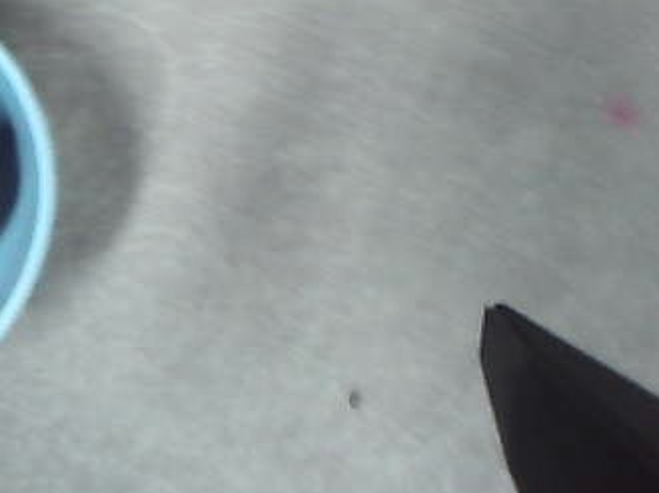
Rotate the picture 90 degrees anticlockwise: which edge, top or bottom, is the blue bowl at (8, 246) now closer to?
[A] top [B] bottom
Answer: [B] bottom
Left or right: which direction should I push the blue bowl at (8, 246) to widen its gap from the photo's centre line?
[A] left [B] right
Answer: [A] left
